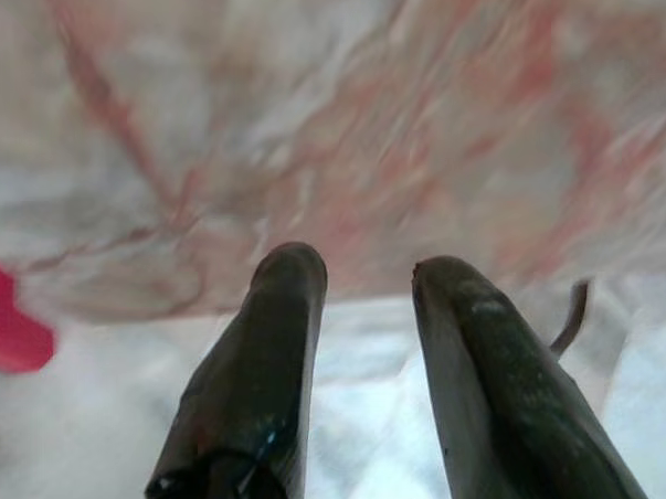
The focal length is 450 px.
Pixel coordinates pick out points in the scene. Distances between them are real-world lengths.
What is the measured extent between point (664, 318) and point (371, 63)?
0.90 meters

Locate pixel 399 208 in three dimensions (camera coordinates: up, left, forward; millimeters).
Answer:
(34, -52, 355)

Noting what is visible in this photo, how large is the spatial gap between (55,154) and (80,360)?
73.8cm

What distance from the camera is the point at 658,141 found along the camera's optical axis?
322 millimetres

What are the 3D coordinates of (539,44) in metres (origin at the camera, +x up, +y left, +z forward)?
(0.102, -0.103, 0.219)

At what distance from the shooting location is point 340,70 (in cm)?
21.5

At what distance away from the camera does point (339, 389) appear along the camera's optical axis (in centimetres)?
76.7

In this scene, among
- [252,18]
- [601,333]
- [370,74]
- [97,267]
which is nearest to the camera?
[252,18]

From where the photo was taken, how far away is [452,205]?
1.197 ft

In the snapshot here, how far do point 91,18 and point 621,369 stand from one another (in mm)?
944

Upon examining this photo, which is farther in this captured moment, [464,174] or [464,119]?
[464,174]

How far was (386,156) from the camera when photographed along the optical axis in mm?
286

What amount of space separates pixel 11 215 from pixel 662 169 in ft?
1.61

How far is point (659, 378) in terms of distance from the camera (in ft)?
2.66

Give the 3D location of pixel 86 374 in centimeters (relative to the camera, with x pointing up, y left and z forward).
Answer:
(-23.8, 46.9, 84.8)

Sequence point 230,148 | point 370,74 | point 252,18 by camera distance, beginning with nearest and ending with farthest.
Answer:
1. point 252,18
2. point 370,74
3. point 230,148

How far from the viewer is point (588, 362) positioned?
2.659ft

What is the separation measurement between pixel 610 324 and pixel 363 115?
31.64 inches

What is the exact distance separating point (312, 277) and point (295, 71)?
154 mm

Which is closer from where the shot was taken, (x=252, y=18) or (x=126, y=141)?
(x=252, y=18)

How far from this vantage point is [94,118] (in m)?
0.22

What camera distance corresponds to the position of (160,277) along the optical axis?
42.3cm

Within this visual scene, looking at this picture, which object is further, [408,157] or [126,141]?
[408,157]
